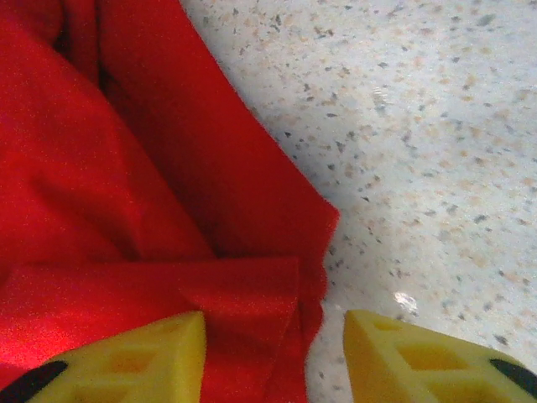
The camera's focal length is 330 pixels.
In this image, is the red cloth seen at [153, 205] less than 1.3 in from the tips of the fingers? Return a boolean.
false
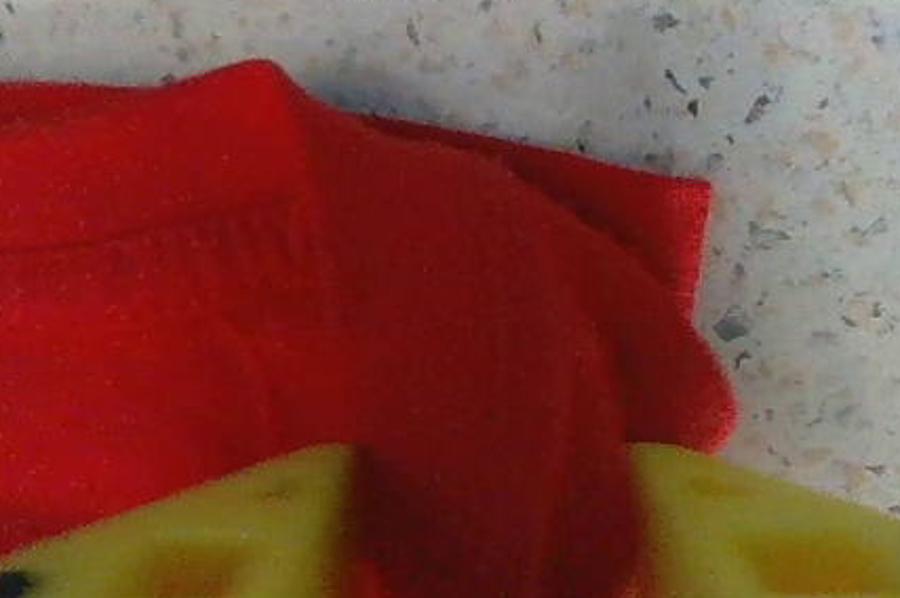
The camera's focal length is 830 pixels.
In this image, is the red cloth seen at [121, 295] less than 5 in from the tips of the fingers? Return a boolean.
true
